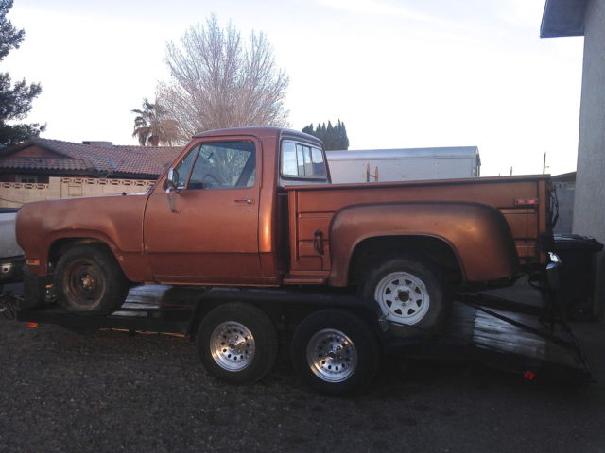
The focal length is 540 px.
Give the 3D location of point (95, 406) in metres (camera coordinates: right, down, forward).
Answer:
(-1.76, 1.53, 4.54)

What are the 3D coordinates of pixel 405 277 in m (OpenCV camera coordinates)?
(0.89, 0.45, 4.67)

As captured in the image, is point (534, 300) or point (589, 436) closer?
point (589, 436)

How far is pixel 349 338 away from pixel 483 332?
4.52 ft

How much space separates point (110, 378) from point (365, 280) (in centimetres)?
269

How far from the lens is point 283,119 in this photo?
25.2m

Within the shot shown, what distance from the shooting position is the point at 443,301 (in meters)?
4.54

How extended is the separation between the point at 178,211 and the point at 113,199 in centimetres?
77

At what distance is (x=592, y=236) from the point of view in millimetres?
9008

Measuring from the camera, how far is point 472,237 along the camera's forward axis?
4.36 metres

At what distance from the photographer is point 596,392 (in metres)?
4.81

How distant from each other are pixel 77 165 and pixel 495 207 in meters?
32.6

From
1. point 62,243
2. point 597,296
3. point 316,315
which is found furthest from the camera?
point 597,296

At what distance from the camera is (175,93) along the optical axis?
2405 cm

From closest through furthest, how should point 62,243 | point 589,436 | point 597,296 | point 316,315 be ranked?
1. point 589,436
2. point 316,315
3. point 62,243
4. point 597,296

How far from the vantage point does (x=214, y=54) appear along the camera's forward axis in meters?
23.9

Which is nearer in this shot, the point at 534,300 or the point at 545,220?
the point at 545,220

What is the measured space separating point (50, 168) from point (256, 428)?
32.3 m

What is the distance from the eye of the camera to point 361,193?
187 inches

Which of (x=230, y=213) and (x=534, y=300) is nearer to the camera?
(x=230, y=213)

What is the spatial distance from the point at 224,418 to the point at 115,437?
0.83m

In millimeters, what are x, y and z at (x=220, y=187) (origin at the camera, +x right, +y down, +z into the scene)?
(-802, -385, 5262)

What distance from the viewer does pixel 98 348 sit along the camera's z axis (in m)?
6.29
